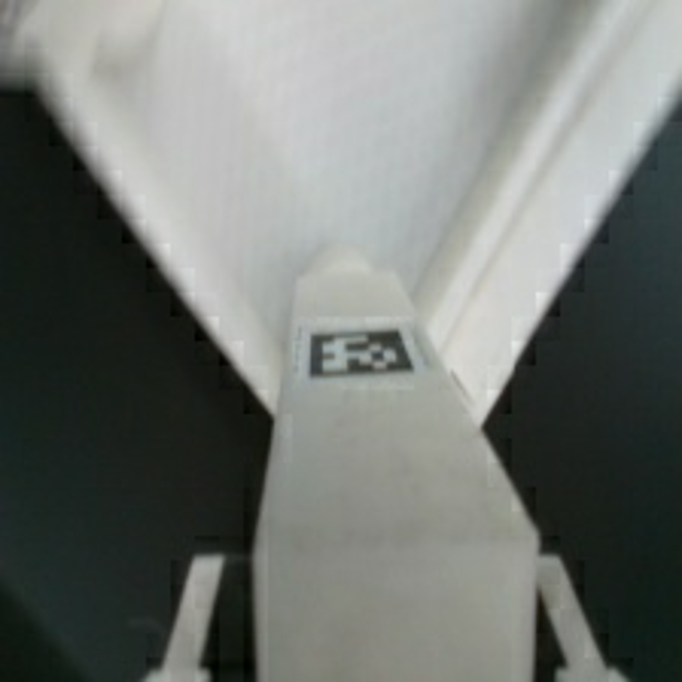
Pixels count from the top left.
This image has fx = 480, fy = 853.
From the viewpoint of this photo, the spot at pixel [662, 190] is 19.5 cm away.
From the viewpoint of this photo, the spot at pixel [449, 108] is 18.0 cm away.
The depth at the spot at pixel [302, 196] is 18.0 cm.
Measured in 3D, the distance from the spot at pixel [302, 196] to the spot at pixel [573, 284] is 11.1 cm.
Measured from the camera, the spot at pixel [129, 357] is 18.3 cm away.
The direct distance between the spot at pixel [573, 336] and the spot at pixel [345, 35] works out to 11.5 cm.
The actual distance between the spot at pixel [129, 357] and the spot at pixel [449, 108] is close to 13.2 cm.
